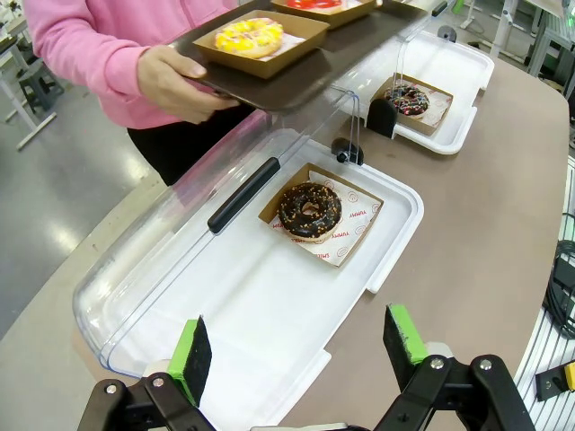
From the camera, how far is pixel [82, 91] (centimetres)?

around 255.0cm

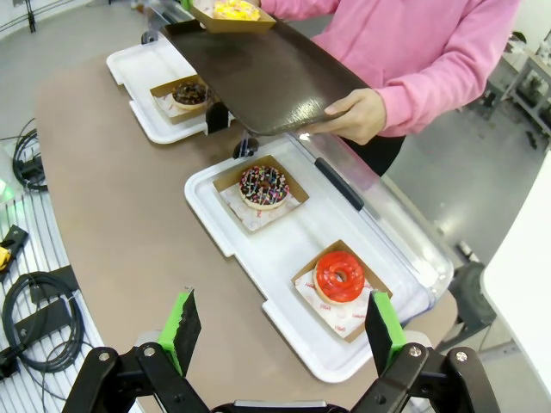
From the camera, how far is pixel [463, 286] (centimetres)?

around 117.9cm

